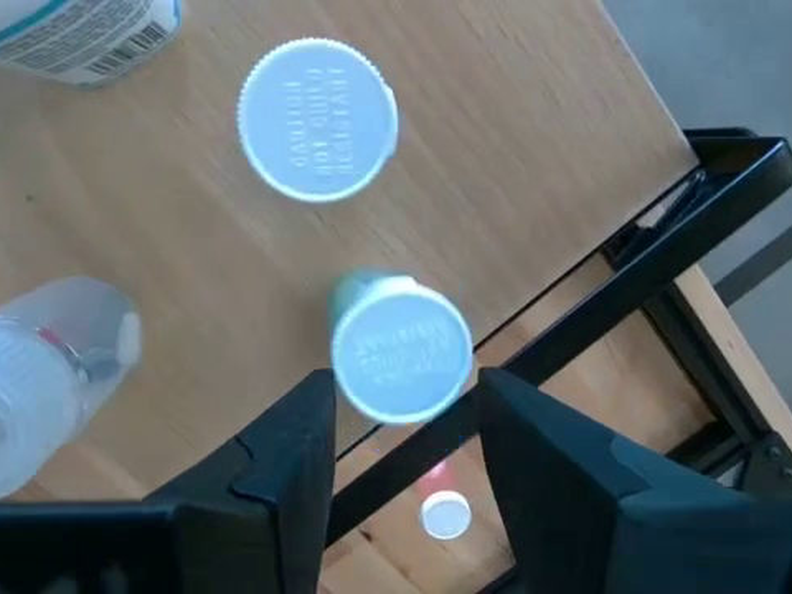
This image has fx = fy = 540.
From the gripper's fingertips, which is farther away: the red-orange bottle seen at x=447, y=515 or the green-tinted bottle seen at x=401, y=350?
the red-orange bottle

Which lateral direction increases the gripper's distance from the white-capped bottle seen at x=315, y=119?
right

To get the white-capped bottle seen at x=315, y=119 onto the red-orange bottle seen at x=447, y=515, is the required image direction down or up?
down

